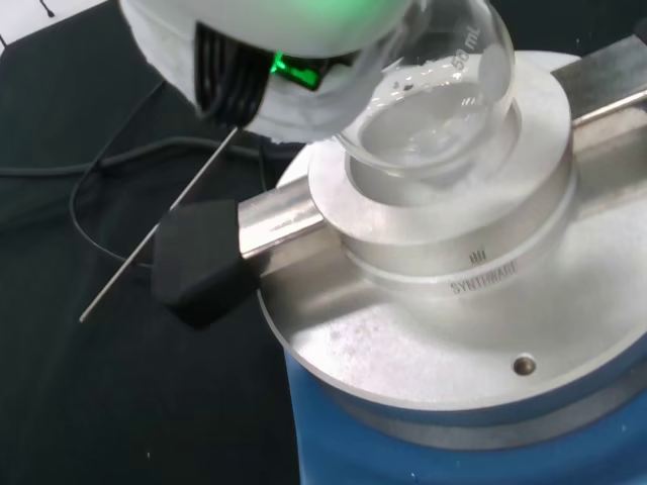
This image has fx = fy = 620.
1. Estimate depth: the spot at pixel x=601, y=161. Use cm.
18.0
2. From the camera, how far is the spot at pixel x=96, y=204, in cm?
44.3
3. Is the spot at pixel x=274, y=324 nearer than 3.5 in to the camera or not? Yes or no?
No.
